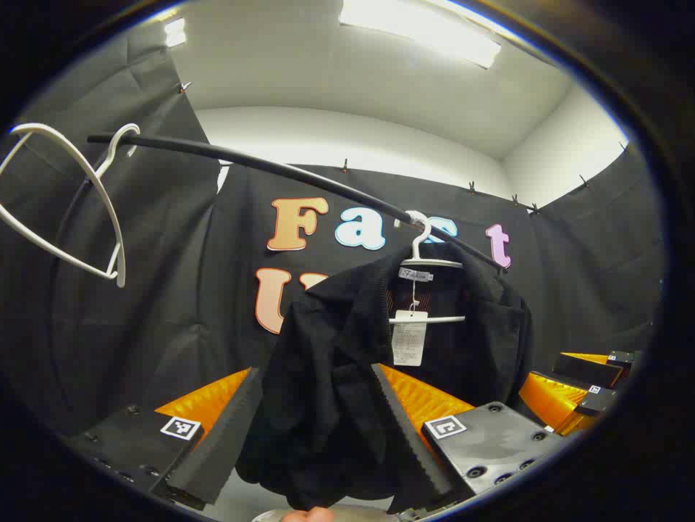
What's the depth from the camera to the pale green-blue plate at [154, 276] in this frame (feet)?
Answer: not in this picture
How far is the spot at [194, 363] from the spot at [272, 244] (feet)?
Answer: roughly 2.3 feet
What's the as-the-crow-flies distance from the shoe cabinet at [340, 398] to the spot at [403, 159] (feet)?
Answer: shoe cabinet not found
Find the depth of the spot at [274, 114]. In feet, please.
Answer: roughly 5.4 feet
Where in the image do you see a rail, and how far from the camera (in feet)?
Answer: [302, 177], 0.9 feet
